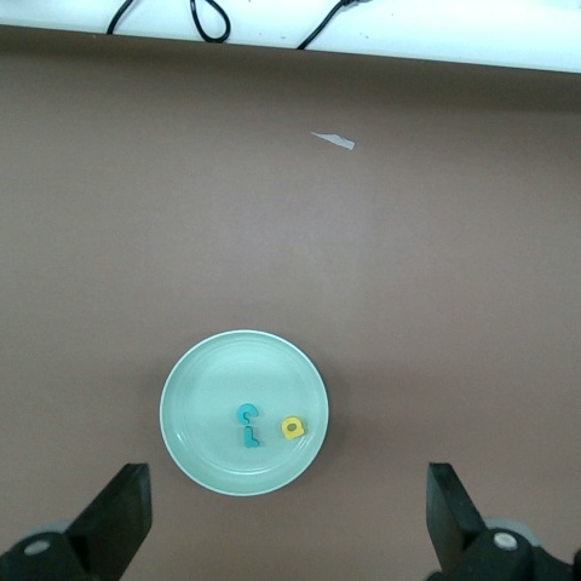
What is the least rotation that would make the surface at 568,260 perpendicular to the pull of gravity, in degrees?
0°.
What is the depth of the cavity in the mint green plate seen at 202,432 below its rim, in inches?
0.8 in.
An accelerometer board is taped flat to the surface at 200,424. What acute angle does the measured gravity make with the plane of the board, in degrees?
83°.
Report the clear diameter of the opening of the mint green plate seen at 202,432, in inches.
7.3 in.
